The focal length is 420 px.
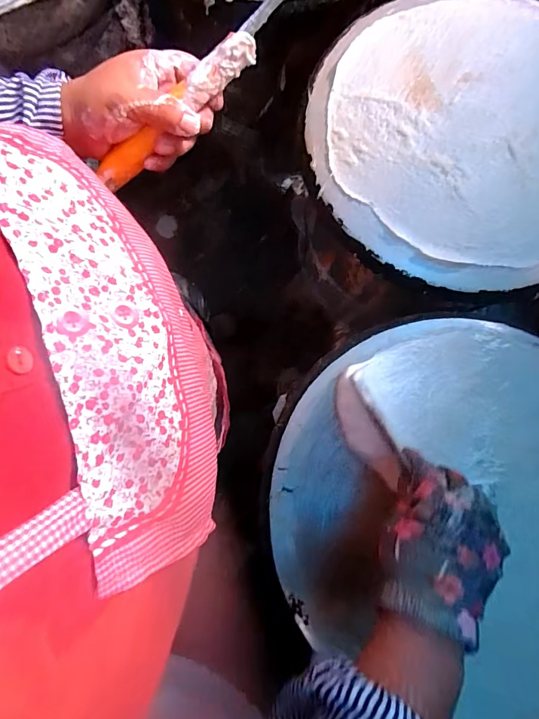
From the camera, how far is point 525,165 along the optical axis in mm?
443

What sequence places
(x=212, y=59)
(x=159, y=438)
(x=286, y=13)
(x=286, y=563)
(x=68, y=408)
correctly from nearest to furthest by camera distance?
(x=68, y=408) → (x=159, y=438) → (x=212, y=59) → (x=286, y=563) → (x=286, y=13)

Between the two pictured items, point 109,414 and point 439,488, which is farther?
point 439,488

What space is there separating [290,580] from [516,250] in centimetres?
40.6

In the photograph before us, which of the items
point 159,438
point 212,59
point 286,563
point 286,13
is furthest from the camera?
point 286,13

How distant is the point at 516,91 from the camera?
45.0 cm

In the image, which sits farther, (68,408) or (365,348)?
(365,348)

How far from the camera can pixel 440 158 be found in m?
0.438

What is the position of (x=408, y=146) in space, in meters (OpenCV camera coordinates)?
(0.153, -0.237, 0.443)

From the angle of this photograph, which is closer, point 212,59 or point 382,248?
point 212,59

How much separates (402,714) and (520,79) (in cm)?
59.3

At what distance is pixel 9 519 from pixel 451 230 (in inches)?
17.76

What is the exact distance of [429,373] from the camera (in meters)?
0.431

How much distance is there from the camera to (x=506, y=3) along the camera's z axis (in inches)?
18.59

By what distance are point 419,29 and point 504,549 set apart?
0.541 metres

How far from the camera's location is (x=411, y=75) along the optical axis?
1.477ft

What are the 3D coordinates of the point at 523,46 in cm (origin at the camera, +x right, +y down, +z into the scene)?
(29.9, -37.0, 46.3)

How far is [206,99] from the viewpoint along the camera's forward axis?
0.301 metres

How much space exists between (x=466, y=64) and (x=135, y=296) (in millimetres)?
472

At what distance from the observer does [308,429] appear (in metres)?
0.433

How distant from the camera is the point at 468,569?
0.297 m

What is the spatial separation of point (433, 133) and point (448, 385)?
273 millimetres

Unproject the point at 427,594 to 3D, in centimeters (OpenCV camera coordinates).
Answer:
(10.2, 14.8, 29.1)
